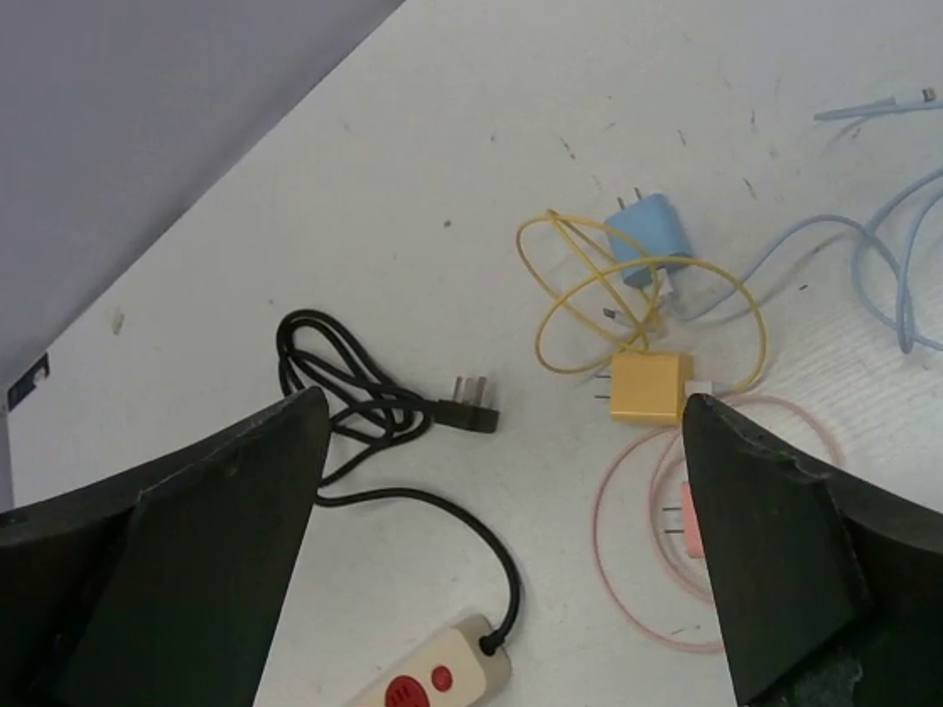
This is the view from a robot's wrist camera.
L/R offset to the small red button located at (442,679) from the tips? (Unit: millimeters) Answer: 51mm to the left.
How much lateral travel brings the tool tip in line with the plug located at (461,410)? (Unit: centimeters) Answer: 4.2cm to the left.
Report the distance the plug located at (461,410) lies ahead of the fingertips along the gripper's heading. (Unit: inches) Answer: 6.3in.
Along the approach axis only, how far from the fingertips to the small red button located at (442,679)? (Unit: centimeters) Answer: 1.3cm.
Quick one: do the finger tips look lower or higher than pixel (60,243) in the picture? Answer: Lower.
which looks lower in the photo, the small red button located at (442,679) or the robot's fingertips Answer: The small red button located at (442,679).
